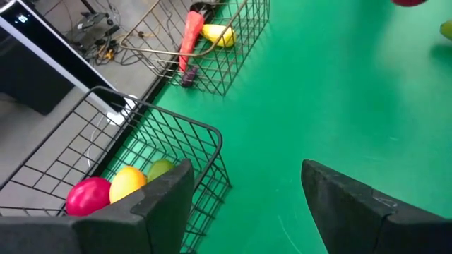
Suppose a half-photo thumbnail must include the small yellow-green round fruit located at column 129, row 180. Which half, right or left, should it show? Answer in JSON.
=> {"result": "left"}
On a mirror-reversed display of this view, which side of the red fruit located at column 88, row 200 would the green fruit located at column 162, row 166 show up on, left or right? Answer in JSON.
=> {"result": "left"}
Which side of the green fruit located at column 162, row 166 is the red fruit located at column 88, row 200 not on, right or left? Answer in JSON.
=> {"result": "right"}
